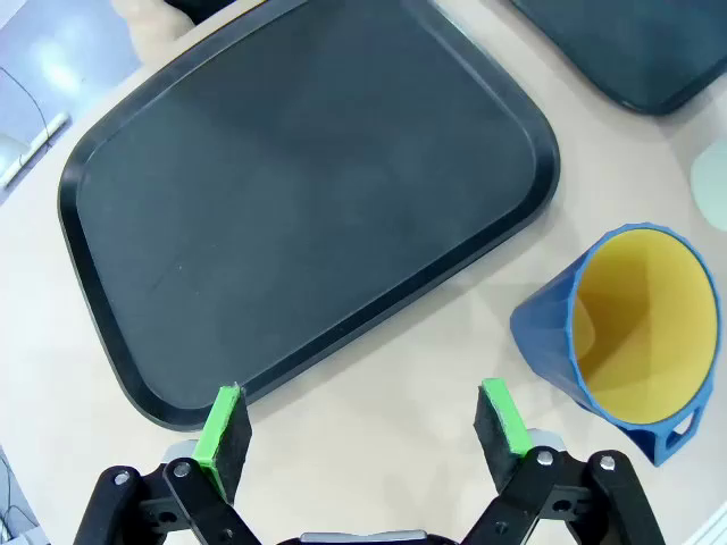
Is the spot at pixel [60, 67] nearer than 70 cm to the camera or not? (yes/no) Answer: no
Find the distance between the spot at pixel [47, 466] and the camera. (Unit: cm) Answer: 26.3 cm
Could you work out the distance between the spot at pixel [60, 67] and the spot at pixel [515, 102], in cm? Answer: 214.9 cm
